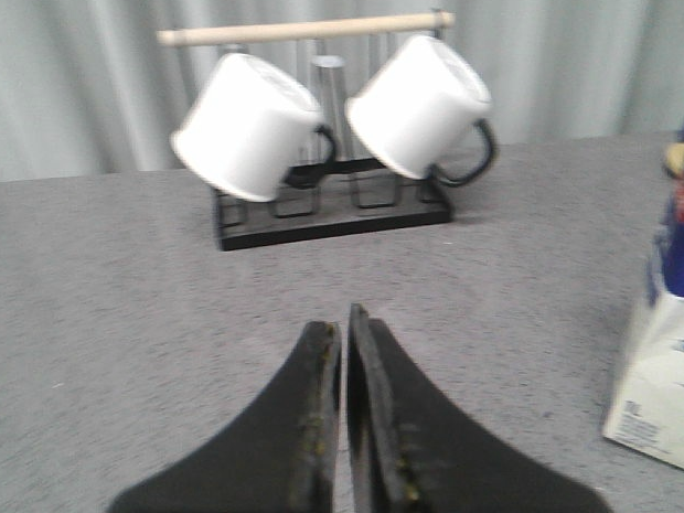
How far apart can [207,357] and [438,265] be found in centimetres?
20.5

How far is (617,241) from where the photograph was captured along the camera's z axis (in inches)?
19.28

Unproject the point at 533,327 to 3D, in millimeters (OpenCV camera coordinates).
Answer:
(141, 52, 403)

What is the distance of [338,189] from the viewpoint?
0.576 metres

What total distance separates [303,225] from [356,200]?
6.8 cm

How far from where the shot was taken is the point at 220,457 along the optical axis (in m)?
0.067

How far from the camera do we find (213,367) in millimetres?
381

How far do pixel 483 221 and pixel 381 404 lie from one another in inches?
18.19

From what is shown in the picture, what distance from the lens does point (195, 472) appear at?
63mm

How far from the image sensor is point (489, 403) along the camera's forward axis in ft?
1.147

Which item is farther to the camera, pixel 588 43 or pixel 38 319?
pixel 588 43

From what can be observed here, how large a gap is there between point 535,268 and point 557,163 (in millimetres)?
209

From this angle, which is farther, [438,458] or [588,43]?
[588,43]

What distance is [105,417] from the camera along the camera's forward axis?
35.0cm

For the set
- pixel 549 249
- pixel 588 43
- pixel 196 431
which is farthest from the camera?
pixel 588 43

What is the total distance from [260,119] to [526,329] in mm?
249

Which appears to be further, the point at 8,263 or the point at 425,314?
the point at 8,263

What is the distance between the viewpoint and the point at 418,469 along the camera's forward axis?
6.5 centimetres

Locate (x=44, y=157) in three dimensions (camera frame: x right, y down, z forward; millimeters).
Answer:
(-337, -113, 615)

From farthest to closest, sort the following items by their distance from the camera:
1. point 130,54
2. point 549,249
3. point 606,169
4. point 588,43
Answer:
point 588,43 > point 606,169 > point 130,54 > point 549,249

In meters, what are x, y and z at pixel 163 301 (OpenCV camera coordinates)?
(-0.144, 0.036, 0.440)

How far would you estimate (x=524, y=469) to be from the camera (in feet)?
0.214

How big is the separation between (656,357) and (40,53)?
23.59 inches
